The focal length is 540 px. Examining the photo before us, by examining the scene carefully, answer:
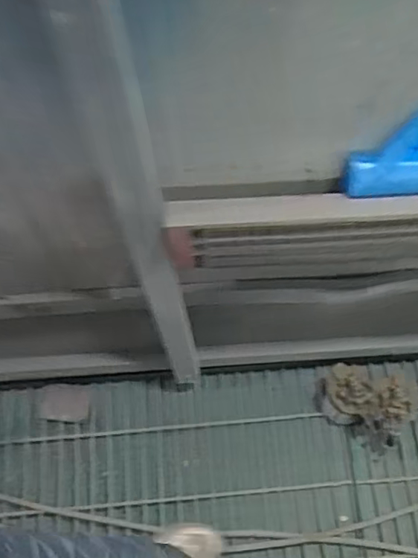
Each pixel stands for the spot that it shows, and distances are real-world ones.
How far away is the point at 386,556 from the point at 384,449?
261 millimetres

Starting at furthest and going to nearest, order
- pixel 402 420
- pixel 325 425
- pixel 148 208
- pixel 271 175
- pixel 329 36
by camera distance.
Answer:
1. pixel 325 425
2. pixel 402 420
3. pixel 271 175
4. pixel 148 208
5. pixel 329 36

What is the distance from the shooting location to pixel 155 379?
150.5 centimetres

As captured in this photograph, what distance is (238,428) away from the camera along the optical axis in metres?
1.448

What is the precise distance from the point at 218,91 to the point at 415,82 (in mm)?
258

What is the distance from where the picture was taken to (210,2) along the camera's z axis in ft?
2.075

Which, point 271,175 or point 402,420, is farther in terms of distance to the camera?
point 402,420

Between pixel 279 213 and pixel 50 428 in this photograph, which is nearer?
pixel 279 213

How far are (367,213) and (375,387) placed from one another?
661 mm

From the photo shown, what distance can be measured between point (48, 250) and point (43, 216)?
0.099 meters

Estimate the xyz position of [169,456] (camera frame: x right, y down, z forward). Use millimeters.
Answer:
(-105, 475, 1416)

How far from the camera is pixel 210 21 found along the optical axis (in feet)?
2.181

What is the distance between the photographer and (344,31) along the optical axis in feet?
2.002

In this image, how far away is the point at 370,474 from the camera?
4.426ft

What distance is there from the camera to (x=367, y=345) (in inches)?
53.74

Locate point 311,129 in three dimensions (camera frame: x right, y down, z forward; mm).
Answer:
(145, -207, 791)

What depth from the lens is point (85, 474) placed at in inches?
55.82

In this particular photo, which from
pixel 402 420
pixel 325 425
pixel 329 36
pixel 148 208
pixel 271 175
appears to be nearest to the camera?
pixel 329 36

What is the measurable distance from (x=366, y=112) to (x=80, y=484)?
1.149 meters

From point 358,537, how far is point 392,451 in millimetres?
241

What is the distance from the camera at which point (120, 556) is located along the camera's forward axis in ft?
2.178

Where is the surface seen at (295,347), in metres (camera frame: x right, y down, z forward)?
(0.225, 0.180, 1.390)
